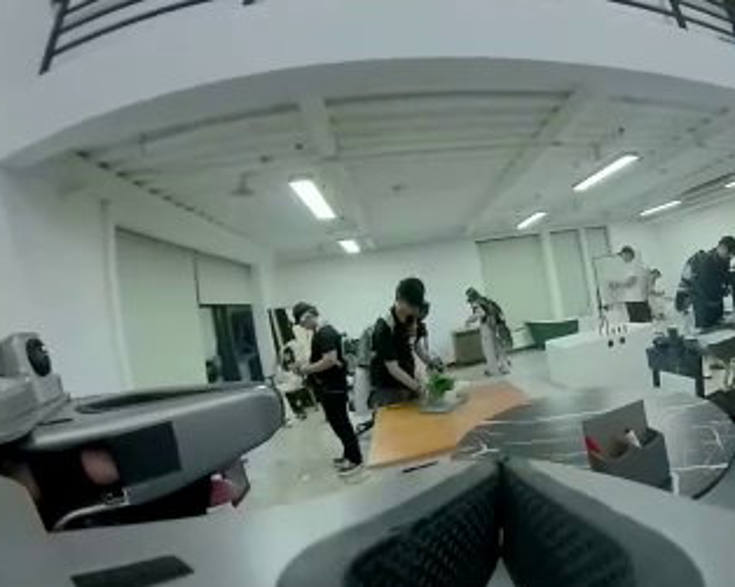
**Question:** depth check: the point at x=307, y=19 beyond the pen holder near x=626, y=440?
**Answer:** Yes.

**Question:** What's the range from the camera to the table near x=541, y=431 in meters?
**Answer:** 1.00 metres.

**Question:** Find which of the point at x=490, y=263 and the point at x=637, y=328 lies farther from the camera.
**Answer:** The point at x=490, y=263.

